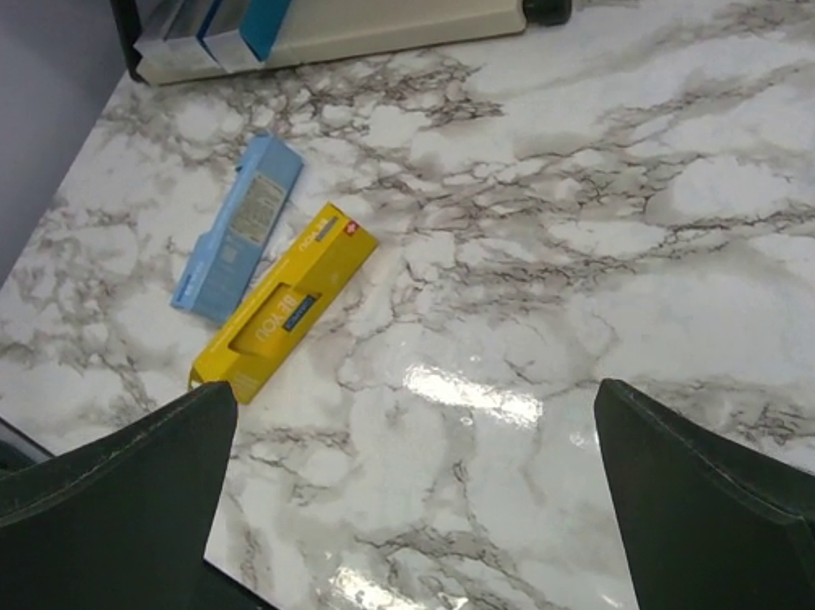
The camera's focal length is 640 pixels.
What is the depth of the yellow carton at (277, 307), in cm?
46.3
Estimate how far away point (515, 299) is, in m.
0.412
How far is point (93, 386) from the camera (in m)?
0.574
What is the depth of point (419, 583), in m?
0.369
